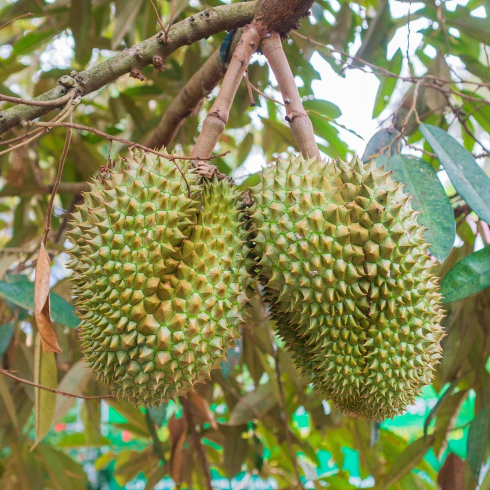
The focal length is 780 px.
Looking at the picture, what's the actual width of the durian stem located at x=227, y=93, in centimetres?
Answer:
Approx. 1.6 cm.
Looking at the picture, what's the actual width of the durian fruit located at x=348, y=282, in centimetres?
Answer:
Approx. 14.7 cm.
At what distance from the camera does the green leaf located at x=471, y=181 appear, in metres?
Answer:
Approx. 0.729 m.
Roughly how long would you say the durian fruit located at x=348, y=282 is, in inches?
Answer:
Approx. 9.5 in.
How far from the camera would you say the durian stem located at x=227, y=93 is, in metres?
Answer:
Approx. 0.727 m.
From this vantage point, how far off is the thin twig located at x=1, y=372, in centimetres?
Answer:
Approx. 69.4 cm.
